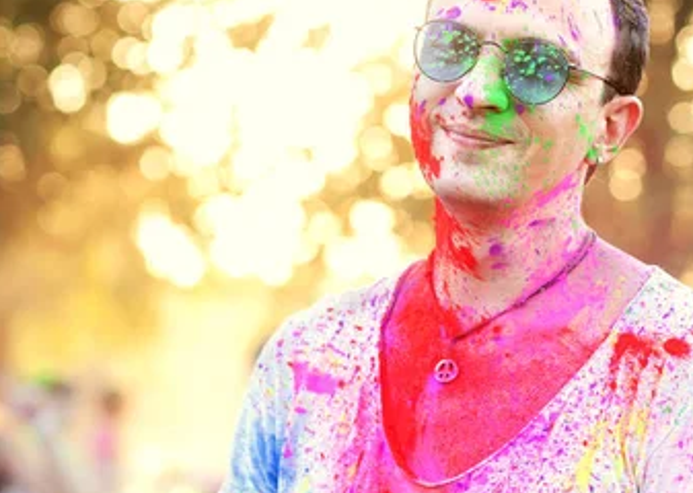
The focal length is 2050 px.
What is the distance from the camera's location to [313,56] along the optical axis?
1776cm

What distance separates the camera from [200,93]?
19.1 meters

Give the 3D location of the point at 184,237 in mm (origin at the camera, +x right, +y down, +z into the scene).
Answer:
(-1585, -90, 19988)

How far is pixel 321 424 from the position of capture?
8.23 ft

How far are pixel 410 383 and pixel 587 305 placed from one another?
0.78ft

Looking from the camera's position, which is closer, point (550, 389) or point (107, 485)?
point (550, 389)

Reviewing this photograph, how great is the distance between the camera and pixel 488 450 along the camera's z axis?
7.76 feet

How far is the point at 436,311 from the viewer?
2543mm

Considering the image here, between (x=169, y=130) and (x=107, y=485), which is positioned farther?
(x=169, y=130)

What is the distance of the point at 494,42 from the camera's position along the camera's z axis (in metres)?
2.48

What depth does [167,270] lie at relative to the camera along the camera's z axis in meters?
22.0

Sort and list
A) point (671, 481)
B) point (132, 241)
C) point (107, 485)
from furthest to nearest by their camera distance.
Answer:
1. point (132, 241)
2. point (107, 485)
3. point (671, 481)

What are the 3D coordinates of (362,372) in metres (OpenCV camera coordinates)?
(0.02, 0.16, 2.53)

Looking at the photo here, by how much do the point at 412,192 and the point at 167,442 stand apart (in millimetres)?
49906

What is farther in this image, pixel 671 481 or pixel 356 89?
pixel 356 89

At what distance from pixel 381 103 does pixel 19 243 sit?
5.52 meters

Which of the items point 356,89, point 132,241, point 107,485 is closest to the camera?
point 107,485

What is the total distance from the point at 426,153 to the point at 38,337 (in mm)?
34078

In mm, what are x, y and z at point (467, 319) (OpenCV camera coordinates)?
(148, 89, 2502)

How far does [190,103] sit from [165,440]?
162 feet

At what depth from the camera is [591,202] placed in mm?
16426

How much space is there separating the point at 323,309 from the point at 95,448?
392 inches

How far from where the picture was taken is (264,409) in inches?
102
